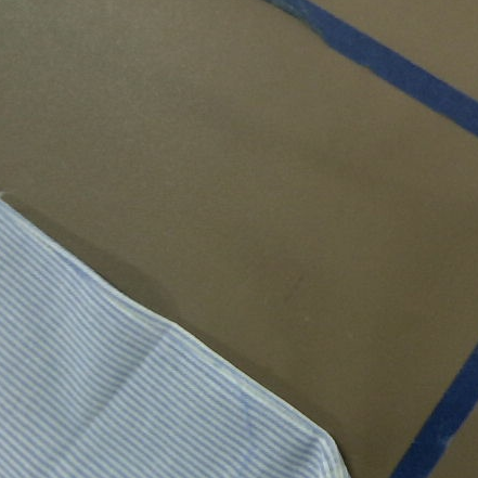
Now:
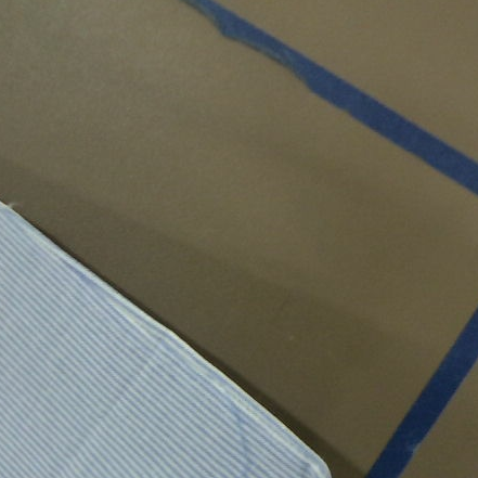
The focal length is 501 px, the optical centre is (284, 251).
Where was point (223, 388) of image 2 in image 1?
[235, 377]
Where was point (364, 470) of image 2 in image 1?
[391, 466]
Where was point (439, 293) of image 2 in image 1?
[473, 269]
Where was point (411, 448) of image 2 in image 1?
[443, 440]
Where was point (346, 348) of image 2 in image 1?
[370, 331]
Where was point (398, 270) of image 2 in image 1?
[427, 244]
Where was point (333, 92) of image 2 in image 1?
[353, 48]
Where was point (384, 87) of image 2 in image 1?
[410, 41]
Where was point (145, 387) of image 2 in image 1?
[148, 376]
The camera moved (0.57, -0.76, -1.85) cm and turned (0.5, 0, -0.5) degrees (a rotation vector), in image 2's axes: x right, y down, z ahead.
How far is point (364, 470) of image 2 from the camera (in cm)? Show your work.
Same point in image 1: (391, 466)
Lens distortion: small
Without the rotation = (391, 466) rotated by (-0.5, 0, 0.5) degrees = (390, 472)
Disparity in x = 390 - 364 = 26 px
Pixels from centre = 390 - 284 = 106 px
Depth = (focal length * move right - pixels from centre * move ahead) / disparity = (501 * 0.57 - 106 * (-1.85)) / 26 = (285.57 - (-196.1)) / 26 = 481.67 / 26 = 18.5 cm
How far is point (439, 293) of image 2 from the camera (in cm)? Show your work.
Same point in image 1: (473, 269)
Lens distortion: small
Without the rotation = (473, 269) rotated by (-0.5, 0, 0.5) degrees = (473, 275)
Disparity in x = 473 - 439 = 34 px
Pixels from centre = 473 - 284 = 189 px
Depth = (focal length * move right - pixels from centre * move ahead) / disparity = (501 * 0.57 - 189 * (-1.85)) / 34 = (285.57 - (-349.65)) / 34 = 635.22 / 34 = 18.7 cm
